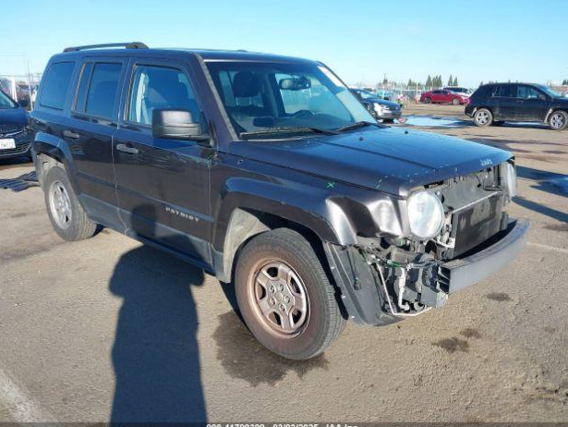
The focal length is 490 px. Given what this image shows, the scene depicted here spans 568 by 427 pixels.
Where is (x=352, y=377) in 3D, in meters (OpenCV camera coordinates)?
(0.44, 1.06, 3.13)

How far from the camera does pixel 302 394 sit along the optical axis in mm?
2982

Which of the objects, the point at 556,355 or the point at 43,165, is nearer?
the point at 556,355

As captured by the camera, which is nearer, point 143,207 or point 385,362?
point 385,362

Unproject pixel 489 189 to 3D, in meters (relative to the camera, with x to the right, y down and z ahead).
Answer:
(1.46, -0.17, 3.46)

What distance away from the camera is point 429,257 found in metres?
2.83

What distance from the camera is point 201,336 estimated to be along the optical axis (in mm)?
3640

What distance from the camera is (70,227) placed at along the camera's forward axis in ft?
18.3

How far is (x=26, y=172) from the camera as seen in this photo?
397 inches

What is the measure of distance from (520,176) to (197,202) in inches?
304

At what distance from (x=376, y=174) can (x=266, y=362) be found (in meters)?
1.51

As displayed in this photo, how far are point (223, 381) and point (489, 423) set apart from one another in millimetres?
1593

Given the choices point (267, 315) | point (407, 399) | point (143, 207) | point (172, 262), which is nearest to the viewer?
point (407, 399)

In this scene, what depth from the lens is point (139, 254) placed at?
5243 mm

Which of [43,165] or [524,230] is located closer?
[524,230]

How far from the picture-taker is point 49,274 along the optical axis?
4.81 metres

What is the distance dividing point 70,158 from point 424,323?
12.6ft

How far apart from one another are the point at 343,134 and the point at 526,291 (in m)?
2.22

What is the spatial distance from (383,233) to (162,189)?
200 centimetres

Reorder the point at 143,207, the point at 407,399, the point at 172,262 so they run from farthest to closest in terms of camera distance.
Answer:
the point at 172,262, the point at 143,207, the point at 407,399

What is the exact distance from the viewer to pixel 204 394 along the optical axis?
118 inches

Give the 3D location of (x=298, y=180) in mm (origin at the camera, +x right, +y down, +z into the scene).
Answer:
(90, -200, 2964)

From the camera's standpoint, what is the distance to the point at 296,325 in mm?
3278
